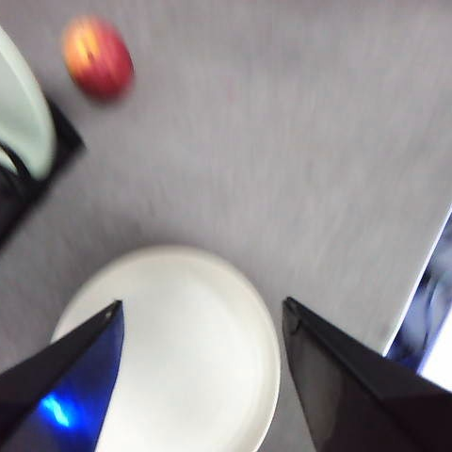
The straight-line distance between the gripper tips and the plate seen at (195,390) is 0.259 m.
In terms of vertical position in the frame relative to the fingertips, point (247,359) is further down.
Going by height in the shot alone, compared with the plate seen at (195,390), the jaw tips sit higher.
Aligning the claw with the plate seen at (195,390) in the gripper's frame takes 0.007 m to the left and 0.187 m down.
